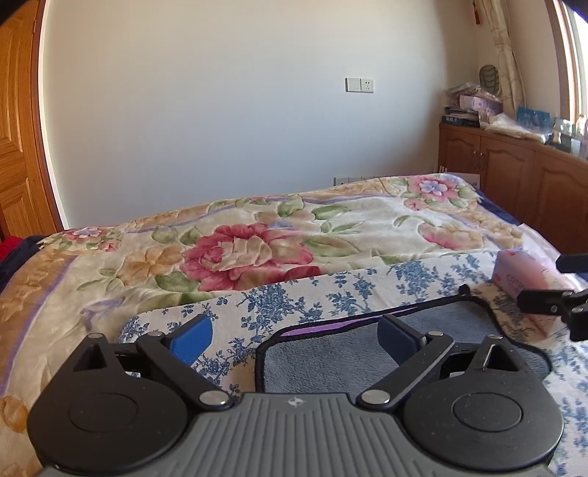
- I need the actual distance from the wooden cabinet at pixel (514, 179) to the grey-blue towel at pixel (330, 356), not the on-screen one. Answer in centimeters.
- Approx. 138.2 cm.
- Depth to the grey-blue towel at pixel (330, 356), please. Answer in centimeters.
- Approx. 27.5 cm.
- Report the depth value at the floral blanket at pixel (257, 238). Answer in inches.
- Approx. 23.6 in.
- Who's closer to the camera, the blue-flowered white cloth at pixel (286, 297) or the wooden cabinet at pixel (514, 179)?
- The blue-flowered white cloth.
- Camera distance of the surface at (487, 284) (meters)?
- Approx. 0.369 m.
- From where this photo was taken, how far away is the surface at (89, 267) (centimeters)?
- Approx. 49.9 cm.
